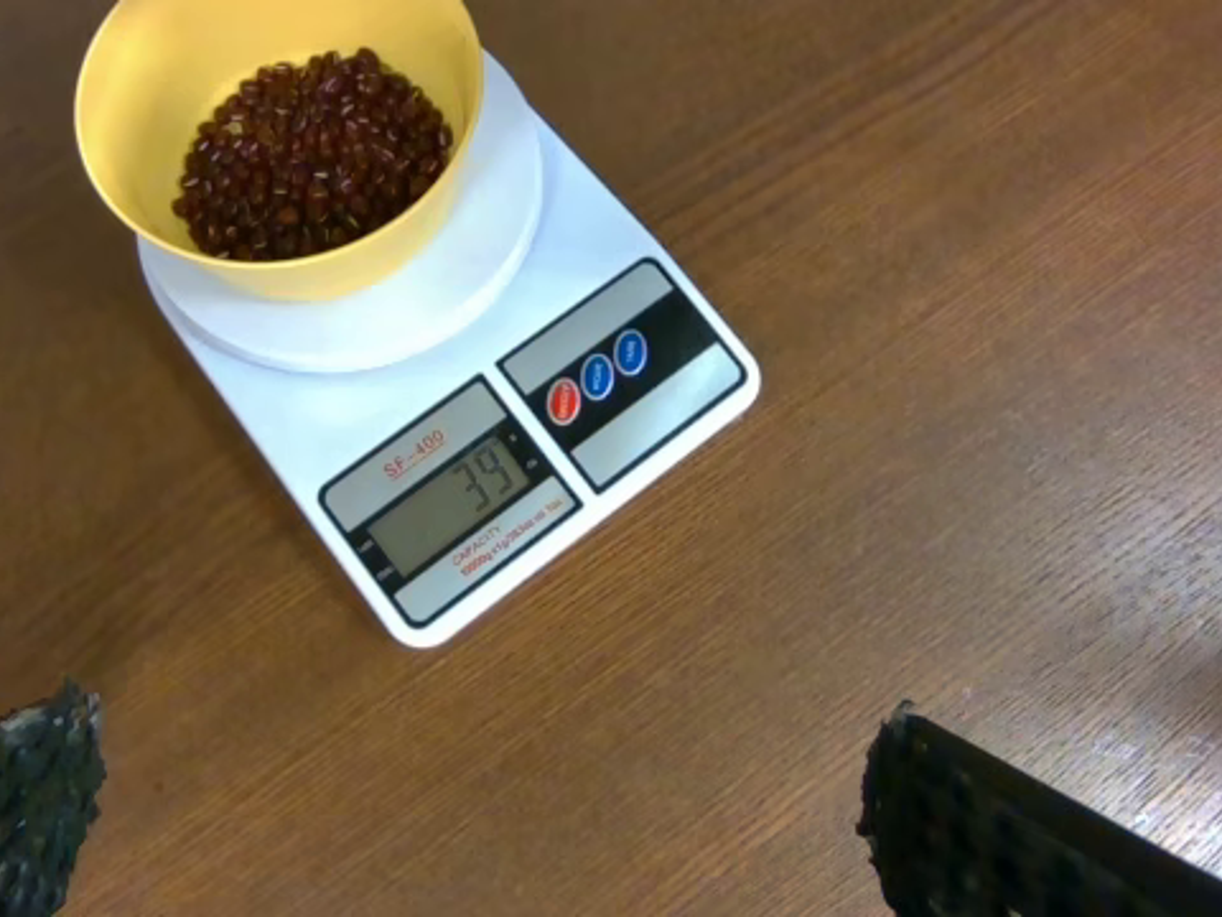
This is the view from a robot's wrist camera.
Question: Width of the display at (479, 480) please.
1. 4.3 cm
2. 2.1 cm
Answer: 2.

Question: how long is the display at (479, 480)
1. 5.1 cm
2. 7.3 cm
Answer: 1.

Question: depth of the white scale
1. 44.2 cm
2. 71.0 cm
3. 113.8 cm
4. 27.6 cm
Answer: 4.

